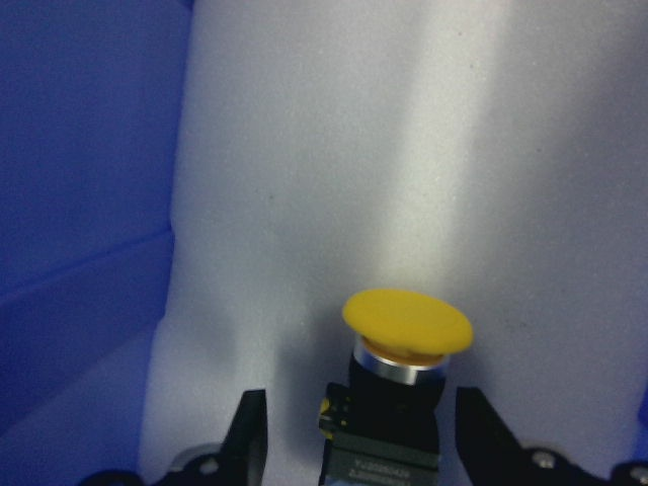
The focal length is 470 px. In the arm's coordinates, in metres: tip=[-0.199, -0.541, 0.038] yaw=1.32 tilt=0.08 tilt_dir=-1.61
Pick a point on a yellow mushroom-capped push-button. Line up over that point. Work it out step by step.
Yellow mushroom-capped push-button: at (408, 326)
Where the gripper would land: (361, 415)
Gap right in the picture ≈ 0.015 m
Gap up in the picture ≈ 0.035 m
Picture right, in the arm's axes = (cos(yaw), sin(yaw)) = (cos(1.32), sin(1.32)) = (0.248, 0.969)
Picture up, in the arm's axes = (-sin(yaw), cos(yaw)) = (-0.969, 0.248)
Move = gap right × picture right + gap up × picture up = 0.015 × (0.248, 0.969) + 0.035 × (-0.969, 0.248) = (-0.030, 0.023) m
Target = tip + move = (-0.199, -0.541) + (-0.030, 0.023) = (-0.229, -0.518) m
Length of the move = √((-0.030)² + 0.023²) = 0.038 m
Lined up already (within 0.02 m)? 0.038 ≥ 0.02, so no
